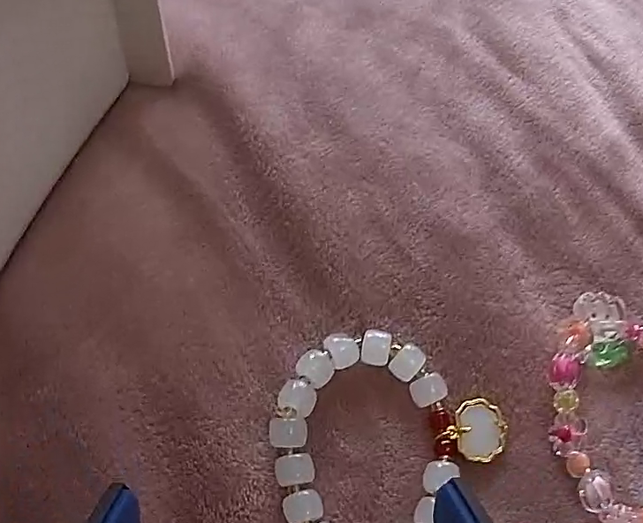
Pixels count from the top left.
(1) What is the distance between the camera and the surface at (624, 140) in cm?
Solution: 21.5
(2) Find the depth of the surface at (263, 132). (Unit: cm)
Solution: 19.7
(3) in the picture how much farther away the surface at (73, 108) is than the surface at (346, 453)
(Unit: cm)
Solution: 4.2
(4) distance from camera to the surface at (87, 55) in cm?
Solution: 17.6
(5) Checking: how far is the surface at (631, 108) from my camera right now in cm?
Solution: 23.0
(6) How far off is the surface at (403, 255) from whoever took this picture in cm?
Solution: 17.3
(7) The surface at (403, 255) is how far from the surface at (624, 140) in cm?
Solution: 13.1
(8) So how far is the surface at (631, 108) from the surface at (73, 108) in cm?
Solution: 24.7
